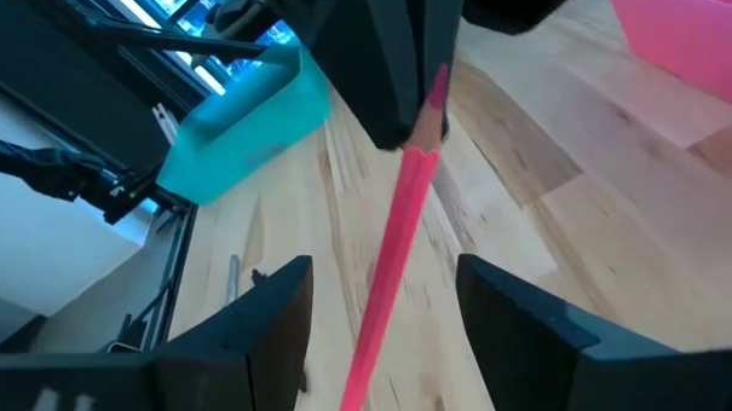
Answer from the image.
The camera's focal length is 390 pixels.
By how much should the gripper move forward to bring its tips level with the pink bin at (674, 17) (mm)? Leave out the unit.
131
How much do the fingers need to go left or right to get in line with the pink bin (mm)?
159 to the right
Is the pink bin higher or lower than the gripper's aim point in the wrist camera, and by what distance (mm)?
76 up
